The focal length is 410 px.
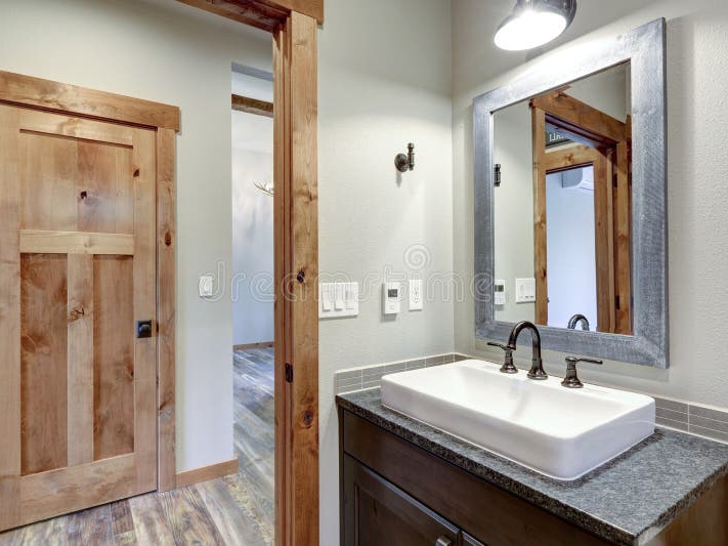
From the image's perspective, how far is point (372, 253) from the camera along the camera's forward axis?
1.49 metres

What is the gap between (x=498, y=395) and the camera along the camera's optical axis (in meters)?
1.33

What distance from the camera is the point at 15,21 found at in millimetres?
1895

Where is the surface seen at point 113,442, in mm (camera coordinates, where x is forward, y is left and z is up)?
(2148, 1352, -909)

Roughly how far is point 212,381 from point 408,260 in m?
1.54

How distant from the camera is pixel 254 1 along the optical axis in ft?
4.13

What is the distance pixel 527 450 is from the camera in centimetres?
87

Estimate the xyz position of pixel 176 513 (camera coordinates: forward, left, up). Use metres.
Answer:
(2.08, 0.97, -1.25)

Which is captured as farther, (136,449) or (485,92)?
(136,449)

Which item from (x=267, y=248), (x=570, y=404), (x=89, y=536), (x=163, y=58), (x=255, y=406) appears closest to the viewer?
(x=570, y=404)

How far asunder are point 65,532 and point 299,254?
1907mm

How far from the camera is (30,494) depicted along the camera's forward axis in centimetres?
196

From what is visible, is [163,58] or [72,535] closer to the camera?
[72,535]

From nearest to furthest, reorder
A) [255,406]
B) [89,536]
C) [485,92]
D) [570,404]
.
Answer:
[570,404] → [485,92] → [89,536] → [255,406]

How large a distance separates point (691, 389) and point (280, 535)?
51.2 inches

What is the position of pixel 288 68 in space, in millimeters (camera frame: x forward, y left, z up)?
(1318, 248, 669)

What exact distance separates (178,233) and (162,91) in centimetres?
80

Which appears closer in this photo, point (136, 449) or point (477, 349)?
point (477, 349)

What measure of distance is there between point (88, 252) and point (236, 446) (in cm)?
168

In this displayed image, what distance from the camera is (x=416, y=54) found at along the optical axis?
5.29 ft

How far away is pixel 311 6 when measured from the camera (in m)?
1.35

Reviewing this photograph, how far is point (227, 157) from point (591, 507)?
2.41 m

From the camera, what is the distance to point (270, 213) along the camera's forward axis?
20.6 feet
